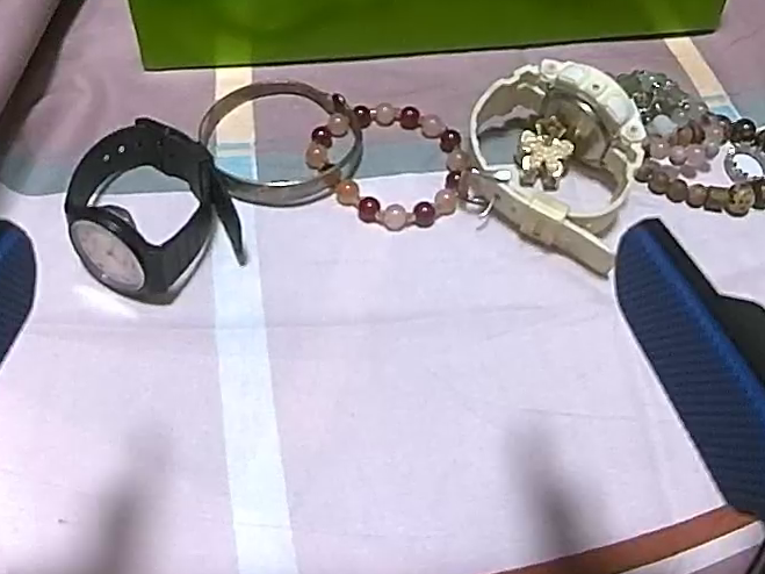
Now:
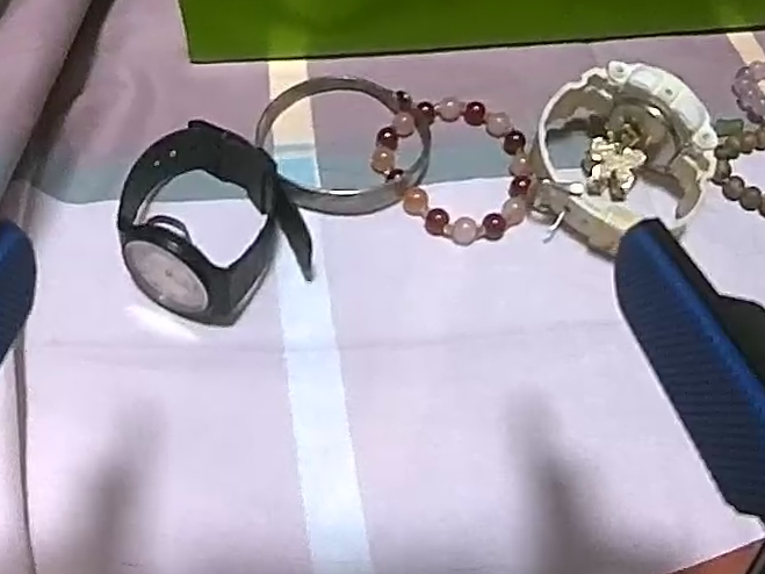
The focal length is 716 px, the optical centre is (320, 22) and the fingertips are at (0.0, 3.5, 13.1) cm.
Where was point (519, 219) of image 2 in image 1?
[450, 209]
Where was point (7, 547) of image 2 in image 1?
out of view
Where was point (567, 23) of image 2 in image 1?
[503, 30]
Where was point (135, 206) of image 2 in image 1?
[85, 197]
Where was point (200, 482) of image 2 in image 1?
[131, 447]
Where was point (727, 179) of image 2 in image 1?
[653, 171]
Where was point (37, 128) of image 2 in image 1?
out of view
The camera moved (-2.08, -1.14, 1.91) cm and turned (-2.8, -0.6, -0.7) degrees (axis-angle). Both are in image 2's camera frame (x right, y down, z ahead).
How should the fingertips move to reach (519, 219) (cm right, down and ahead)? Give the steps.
In image 1: (450, 209)
Lens distortion: too large to triangulate
Depth by eye ≈ 22.6 cm
Right of the camera ≈ 6.6 cm
Down from the camera ≈ 6.6 cm
Offset = (right, down, depth) - fingertips = (6.6, 6.6, 22.6) - (0.0, 3.5, 13.1) = (6.6, 3.1, 9.5) cm
Between the fingers? no
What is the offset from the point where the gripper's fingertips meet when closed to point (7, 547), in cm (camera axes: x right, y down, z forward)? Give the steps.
In image 1: out of view, so can't triangulate
Depth by eye ≈ 13.6 cm
Right of the camera ≈ -8.2 cm
Down from the camera ≈ 13.8 cm
Offset = (right, down, depth) - fingertips = (-8.2, 13.8, 13.6) - (0.0, 3.5, 13.1) = (-8.2, 10.3, 0.5) cm
Between the fingers? no
